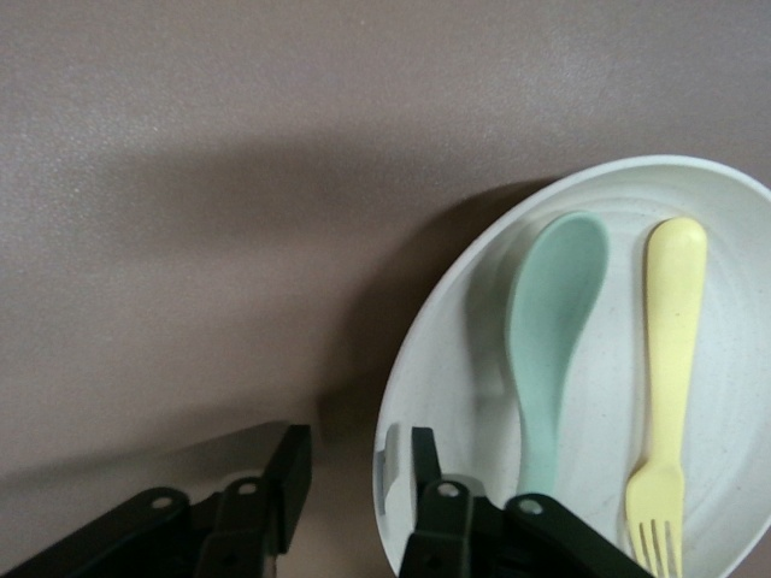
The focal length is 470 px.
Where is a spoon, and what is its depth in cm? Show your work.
Location: (551, 325)
Edges: (521, 435), (575, 213)
Size in the image = sqrt((575 - 521)^2 + (435 - 213)^2) = 228 px
True size: about 8.2 cm
Depth = focal length * true size / size in the image = 470 * 8.2 / 228 = 16.9 cm
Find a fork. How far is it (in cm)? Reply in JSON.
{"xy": [670, 349], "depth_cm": 18.9}
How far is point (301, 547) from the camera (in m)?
0.168
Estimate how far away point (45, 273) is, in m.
0.127
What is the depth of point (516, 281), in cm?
15.6
